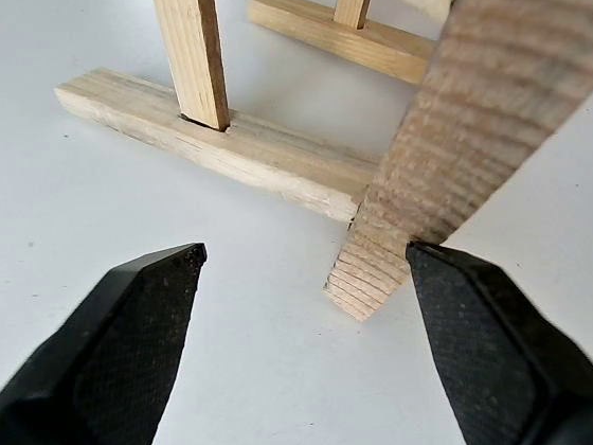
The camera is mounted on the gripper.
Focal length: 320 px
How much distance separates the camera from point (x=456, y=164)? Answer in centimetres. Roughly is fine. Just the number. 8
How much distance separates the camera from point (x=293, y=135)? Answer in centimetres. Roughly is fine. Just the number. 19
How much distance separates the camera from point (x=464, y=219)? Answer in centimetres. Roughly is fine. Just the number. 9
